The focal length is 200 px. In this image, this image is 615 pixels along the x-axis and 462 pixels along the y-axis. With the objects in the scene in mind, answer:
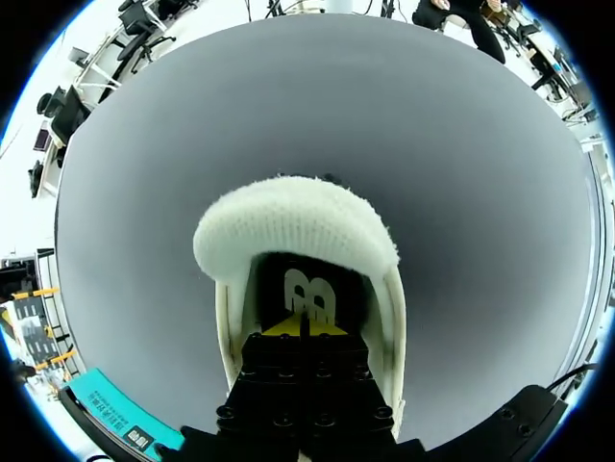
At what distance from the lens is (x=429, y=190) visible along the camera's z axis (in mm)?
139

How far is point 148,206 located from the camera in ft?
0.557

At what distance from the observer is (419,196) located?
14.0 cm

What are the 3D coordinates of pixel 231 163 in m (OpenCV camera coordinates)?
(-0.064, -0.062, 0.158)

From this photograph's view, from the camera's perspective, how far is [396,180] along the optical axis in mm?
142

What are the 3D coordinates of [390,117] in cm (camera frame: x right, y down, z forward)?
(7.3, -10.2, 14.2)

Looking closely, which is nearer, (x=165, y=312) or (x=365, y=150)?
(x=365, y=150)

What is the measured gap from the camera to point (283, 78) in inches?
6.03

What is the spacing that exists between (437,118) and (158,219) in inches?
11.48

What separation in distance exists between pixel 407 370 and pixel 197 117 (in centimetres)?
32.2

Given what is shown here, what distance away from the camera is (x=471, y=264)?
0.134 meters

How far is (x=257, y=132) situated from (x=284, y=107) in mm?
34

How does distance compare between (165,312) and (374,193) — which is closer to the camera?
(374,193)

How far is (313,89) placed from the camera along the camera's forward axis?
0.150 meters

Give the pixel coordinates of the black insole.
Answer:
[310, 290]

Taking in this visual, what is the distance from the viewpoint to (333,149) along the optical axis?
14.8 cm

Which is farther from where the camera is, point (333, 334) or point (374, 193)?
point (374, 193)

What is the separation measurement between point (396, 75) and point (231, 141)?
0.176m
